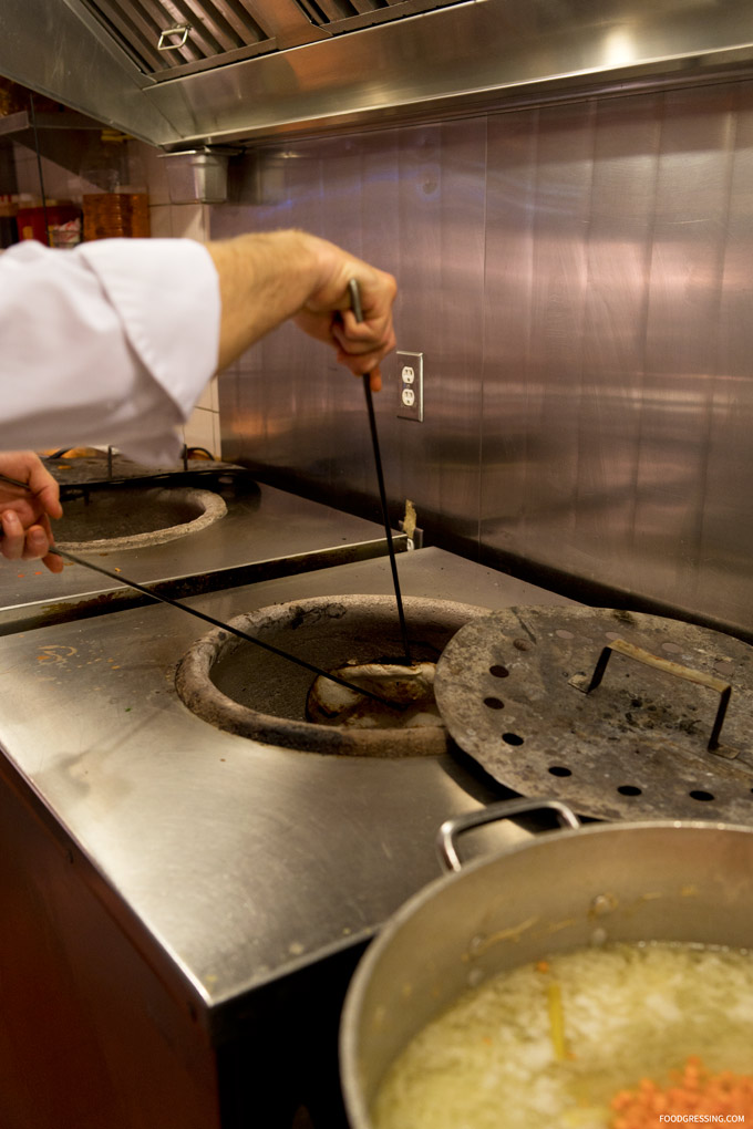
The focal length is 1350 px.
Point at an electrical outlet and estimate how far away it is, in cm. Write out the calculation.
Pixel: (410, 386)
Edges: (410, 353), (411, 418)
Span in pixels = √((411 - 410)² + (418 - 353)²) = 65 px
Actual span ≈ 11.5 cm
Distance from the camera = focal length · actual span / span in pixels = 1350 · 11.5 / 65 = 238.8 cm
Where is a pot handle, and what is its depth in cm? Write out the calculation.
Pixel: (491, 817)
Edges: (437, 841), (566, 804)
Span in pixels = √((566 - 437)² + (841 - 804)²) = 134 px
Actual span ≈ 12.0 cm
Distance from the camera = focal length · actual span / span in pixels = 1350 · 12.0 / 134 = 120.9 cm
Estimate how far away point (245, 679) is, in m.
1.936
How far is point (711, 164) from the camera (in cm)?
173.9
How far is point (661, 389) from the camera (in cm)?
188.2
